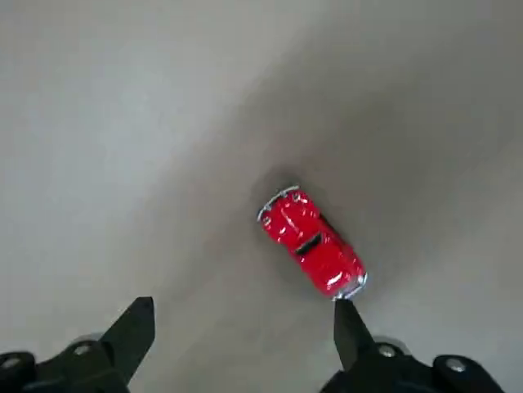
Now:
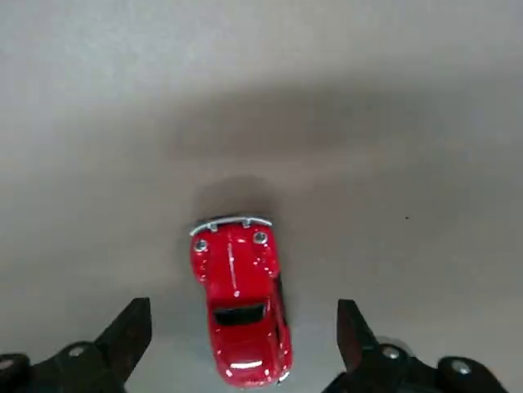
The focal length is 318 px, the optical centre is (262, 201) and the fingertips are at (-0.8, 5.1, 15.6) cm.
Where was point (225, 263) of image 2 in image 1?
[285, 222]
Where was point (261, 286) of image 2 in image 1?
[314, 225]
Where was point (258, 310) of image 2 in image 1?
[318, 239]
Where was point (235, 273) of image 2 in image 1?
[294, 225]
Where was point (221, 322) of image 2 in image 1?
[301, 254]
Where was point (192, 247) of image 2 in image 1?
[263, 225]
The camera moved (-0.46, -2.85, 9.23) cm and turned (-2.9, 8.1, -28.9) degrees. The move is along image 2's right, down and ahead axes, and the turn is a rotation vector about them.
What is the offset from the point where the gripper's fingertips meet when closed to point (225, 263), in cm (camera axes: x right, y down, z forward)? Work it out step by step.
In image 1: (285, 222)
Lens distortion: small
Without the rotation = (285, 222) rotated by (2.9, -8.1, 28.9) degrees = (233, 204)
Shift in y = 204 - 263 = -59 px
Pixels from centre = 204 - 201 = 3 px
Depth = (focal length * move down - pixels from centre * move ahead) / shift = (318 * (-2.85) - 3 * 9.23) / (-59) = (-906.3 - 27.69) / (-59) = -933.99 / (-59) = 15.8 cm
Right of the camera = (x - centre x) * depth / focal length = (225 - 262) * 15.8 / 318 = -1.8 cm
Down from the camera = (y - centre y) * depth / focal length = (263 - 201) * 15.8 / 318 = 3.1 cm
From the fingertips = (right, down, depth) - fingertips = (-1.8, 3.1, 15.8) - (-0.8, 5.1, 15.6) = (-1.0, -2.0, 0.2) cm
Between the fingers? no
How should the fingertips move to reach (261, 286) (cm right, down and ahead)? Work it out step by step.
In image 1: (314, 225)
Lens distortion: small
Without the rotation = (314, 225) rotated by (2.9, -8.1, 28.9) degrees = (257, 220)
Shift in y = 220 - 286 = -66 px
Pixels from centre = 220 - 201 = 19 px
Depth = (focal length * move down - pixels from centre * move ahead) / shift = (318 * (-2.85) - 19 * 9.23) / (-66) = (-906.3 - 175.37) / (-66) = -1081.67 / (-66) = 16.4 cm
Right of the camera = (x - centre x) * depth / focal length = (261 - 262) * 16.4 / 318 = -0.1 cm
Down from the camera = (y - centre y) * depth / focal length = (286 - 201) * 16.4 / 318 = 4.4 cm
From the fingertips = (right, down, depth) - fingertips = (-0.1, 4.4, 16.4) - (-0.8, 5.1, 15.6) = (0.7, -0.7, 0.8) cm
Between the fingers? maybe
